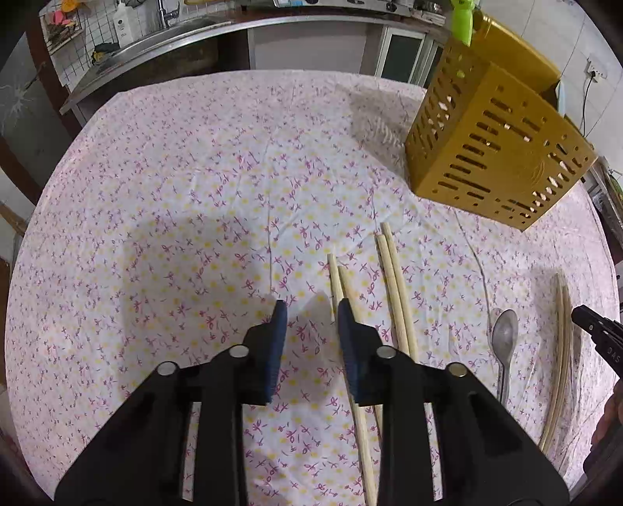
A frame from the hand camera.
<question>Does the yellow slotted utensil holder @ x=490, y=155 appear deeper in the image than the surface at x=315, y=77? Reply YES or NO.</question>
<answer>NO.</answer>
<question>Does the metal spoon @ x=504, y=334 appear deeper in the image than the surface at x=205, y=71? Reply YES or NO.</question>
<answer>NO.</answer>
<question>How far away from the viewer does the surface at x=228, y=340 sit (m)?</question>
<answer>0.129 m.</answer>
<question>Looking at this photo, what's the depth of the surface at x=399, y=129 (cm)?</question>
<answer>22.2 cm.</answer>
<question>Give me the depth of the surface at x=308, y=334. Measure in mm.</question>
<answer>134 mm.</answer>
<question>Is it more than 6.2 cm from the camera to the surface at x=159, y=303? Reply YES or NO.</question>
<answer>YES.</answer>
